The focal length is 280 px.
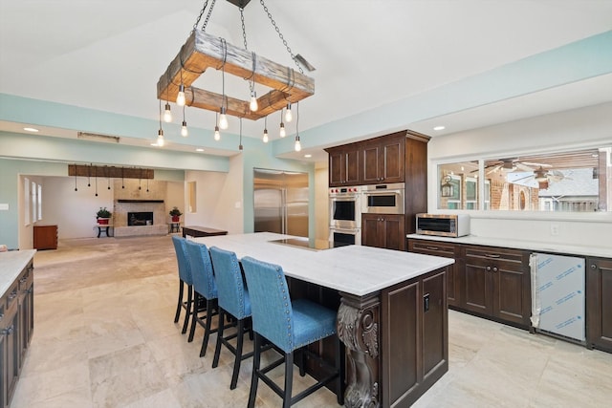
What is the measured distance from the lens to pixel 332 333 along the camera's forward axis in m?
1.78

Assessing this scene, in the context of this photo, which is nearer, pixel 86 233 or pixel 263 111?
pixel 263 111

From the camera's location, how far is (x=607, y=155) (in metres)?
2.86

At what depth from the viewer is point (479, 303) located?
3.18m

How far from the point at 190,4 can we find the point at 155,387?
3.26 m

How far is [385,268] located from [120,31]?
10.6ft

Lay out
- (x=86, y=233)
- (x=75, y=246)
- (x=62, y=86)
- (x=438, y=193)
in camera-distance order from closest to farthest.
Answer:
(x=62, y=86) < (x=438, y=193) < (x=75, y=246) < (x=86, y=233)

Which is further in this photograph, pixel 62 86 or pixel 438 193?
pixel 438 193

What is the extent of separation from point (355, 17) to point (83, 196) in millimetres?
12713

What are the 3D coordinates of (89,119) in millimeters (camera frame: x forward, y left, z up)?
(3775, 2956, 1149)

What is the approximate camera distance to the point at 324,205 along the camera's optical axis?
24.2 ft

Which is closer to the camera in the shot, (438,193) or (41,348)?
(41,348)

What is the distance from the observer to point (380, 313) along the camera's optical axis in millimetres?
1601

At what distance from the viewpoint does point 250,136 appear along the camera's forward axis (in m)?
5.43

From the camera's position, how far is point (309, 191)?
665 centimetres

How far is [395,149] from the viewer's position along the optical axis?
388cm

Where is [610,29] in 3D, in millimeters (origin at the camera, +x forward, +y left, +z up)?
(2084, -2295, 1319)

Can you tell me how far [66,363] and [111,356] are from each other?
1.06 feet

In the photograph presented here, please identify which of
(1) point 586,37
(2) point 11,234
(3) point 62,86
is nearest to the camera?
(1) point 586,37

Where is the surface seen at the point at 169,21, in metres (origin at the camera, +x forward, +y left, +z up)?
(2.73, 1.35, 1.80)

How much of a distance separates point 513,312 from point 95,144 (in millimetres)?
6411

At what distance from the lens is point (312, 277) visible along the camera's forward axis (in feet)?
5.55

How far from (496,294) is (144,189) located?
12.9 meters
